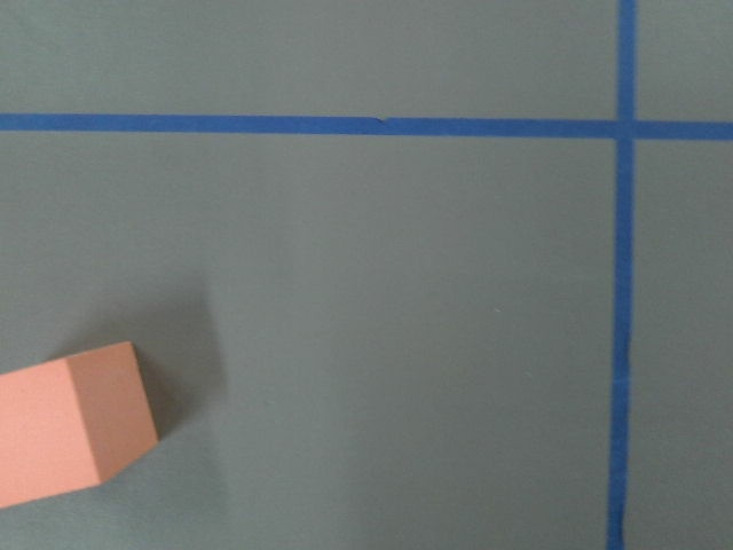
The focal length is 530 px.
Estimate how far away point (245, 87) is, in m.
0.302
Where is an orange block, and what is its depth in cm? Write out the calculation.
Location: (75, 411)
Edge pixels: (50, 361), (82, 487)
Apparent size = √((82 − 50)² + (487 − 361)²) = 130 px
Actual size ≈ 6.1 cm
Depth = focal length × actual size ÷ apparent size = 530 × 6.1 ÷ 130 = 24.9 cm
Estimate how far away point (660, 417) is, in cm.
29.0
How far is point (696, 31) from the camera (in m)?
0.284
